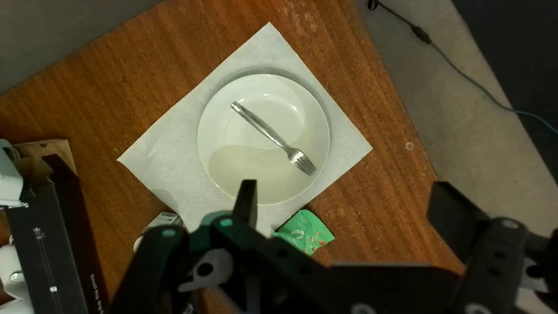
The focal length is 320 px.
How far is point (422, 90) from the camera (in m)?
1.325
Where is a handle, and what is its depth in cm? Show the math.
Position in the image: (262, 127)
Opposite edges: (232, 103), (288, 147)
Size in pixels = √((288 − 232)² + (147 − 103)²) = 71 px
Physical size ≈ 11.8 cm
Distance from the camera = focal length × physical size ÷ size in pixels = 320 × 11.8 ÷ 71 = 53.2 cm
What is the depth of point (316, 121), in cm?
53.6
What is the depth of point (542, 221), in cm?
144.9
